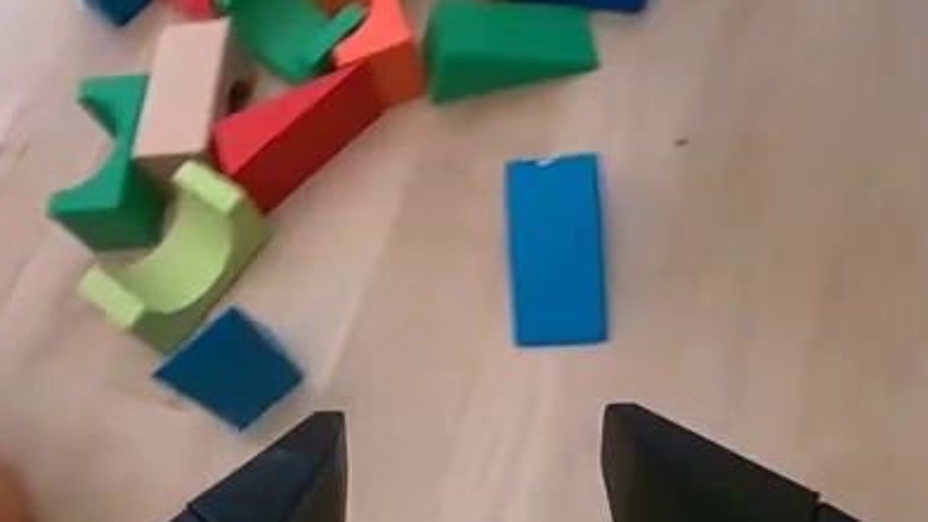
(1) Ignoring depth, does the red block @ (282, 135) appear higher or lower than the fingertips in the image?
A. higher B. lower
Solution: A.
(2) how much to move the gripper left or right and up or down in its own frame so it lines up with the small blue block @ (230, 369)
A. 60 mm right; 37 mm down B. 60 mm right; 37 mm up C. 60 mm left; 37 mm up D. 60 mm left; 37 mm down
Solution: D.
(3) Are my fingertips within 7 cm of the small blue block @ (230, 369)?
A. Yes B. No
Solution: B.
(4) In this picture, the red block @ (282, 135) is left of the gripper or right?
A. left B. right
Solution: A.
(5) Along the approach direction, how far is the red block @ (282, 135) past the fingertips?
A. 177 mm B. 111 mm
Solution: A.
